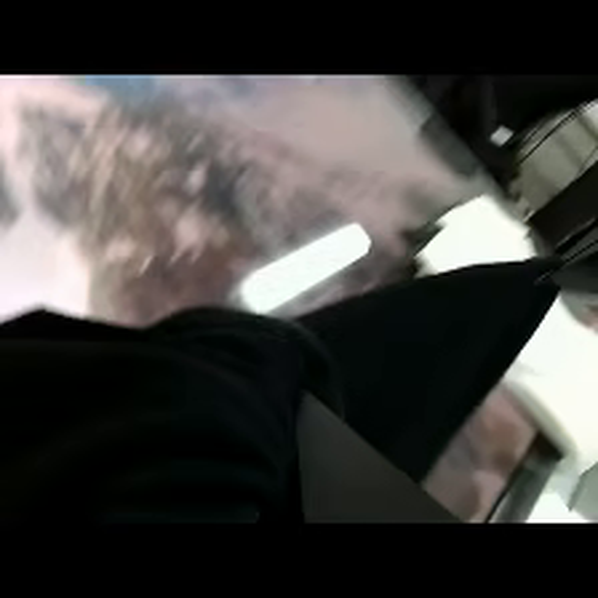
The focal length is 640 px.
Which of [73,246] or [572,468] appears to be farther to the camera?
[572,468]

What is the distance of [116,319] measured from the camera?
497 mm

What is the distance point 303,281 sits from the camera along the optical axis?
0.65 meters

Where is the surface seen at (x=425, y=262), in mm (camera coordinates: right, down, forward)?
(168, -53, 735)

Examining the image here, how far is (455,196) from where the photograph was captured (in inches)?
36.45

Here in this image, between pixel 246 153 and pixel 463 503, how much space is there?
1.404ft

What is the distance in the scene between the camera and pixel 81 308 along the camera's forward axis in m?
0.48

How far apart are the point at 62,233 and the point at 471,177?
0.68 metres

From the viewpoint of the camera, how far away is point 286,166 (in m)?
0.73

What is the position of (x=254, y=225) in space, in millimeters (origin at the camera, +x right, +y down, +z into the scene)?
(-24, -85, 647)

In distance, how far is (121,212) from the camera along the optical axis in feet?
1.83

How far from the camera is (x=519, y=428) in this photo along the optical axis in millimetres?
757

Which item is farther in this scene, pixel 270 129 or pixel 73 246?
pixel 270 129

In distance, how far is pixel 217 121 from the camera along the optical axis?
2.269ft

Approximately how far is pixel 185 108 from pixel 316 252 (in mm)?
204

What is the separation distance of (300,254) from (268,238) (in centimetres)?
3.9

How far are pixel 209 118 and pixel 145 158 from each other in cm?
11.6

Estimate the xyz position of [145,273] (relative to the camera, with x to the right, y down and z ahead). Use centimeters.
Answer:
(-11.1, -3.0, 53.7)

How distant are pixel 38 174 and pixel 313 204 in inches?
11.99

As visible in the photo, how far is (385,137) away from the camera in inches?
35.00
